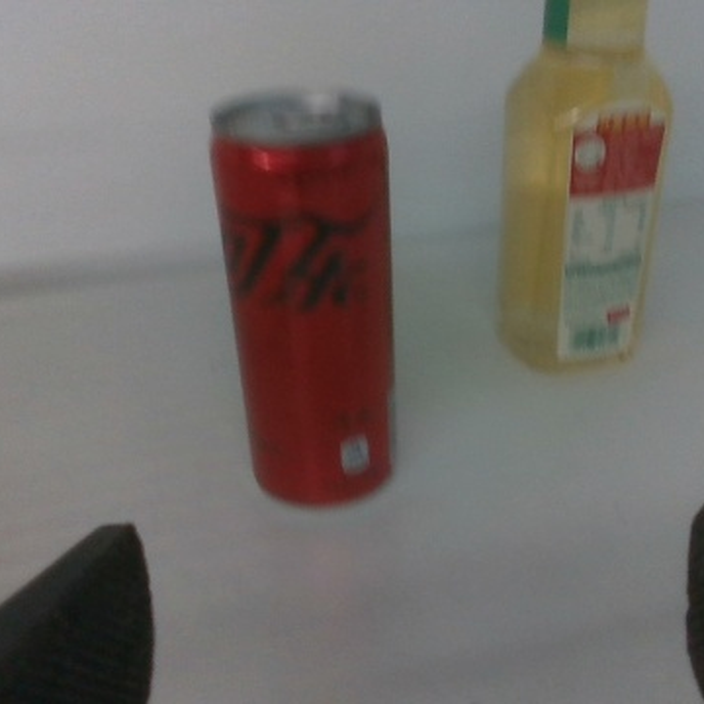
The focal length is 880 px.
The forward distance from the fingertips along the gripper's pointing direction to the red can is 171 mm.
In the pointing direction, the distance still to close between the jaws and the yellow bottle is 272 mm.
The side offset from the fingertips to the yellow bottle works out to 77 mm to the right.
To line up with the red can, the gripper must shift left.
